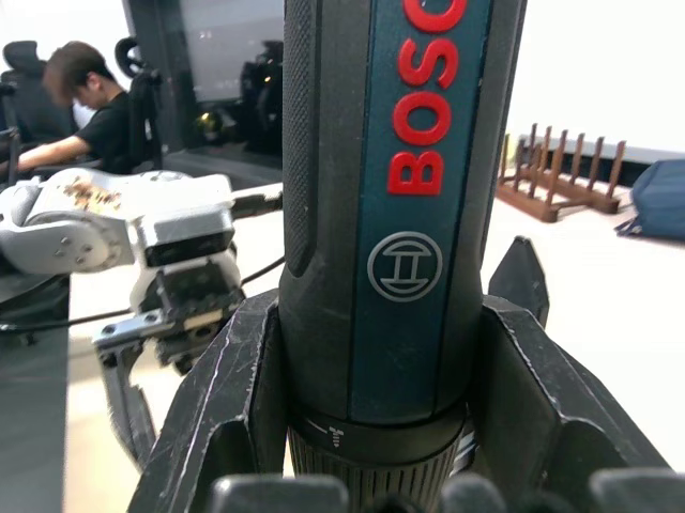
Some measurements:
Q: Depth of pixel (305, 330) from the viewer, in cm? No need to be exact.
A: Its depth is about 7 centimetres.
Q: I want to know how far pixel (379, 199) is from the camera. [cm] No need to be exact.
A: 6 centimetres, roughly.
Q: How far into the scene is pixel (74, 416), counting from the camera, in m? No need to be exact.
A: Close to 0.27 metres.
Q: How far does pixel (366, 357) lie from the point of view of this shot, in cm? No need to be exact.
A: Around 7 centimetres.
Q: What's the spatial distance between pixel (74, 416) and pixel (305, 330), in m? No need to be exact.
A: Looks like 0.28 metres.
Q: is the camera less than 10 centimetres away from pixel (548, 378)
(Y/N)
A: Y
